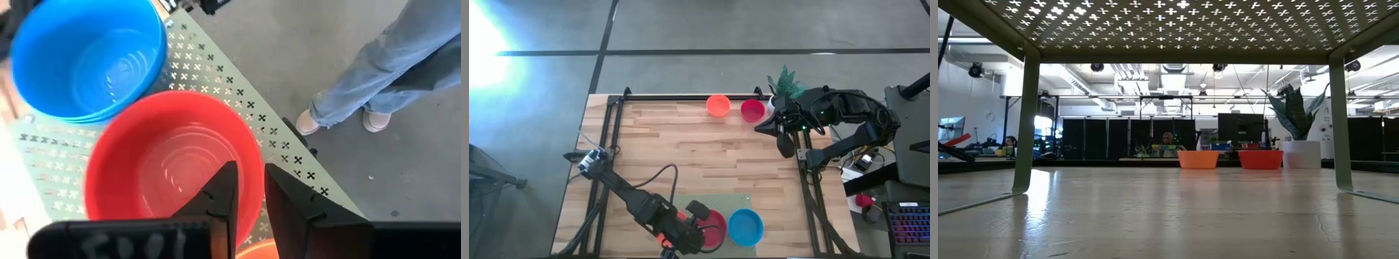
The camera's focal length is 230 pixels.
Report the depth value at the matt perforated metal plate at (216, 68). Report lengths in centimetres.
22.5 centimetres
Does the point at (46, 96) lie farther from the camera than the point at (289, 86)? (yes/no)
No
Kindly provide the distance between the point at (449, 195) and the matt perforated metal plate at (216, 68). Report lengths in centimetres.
130.2 centimetres
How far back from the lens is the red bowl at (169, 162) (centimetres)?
19.6 centimetres
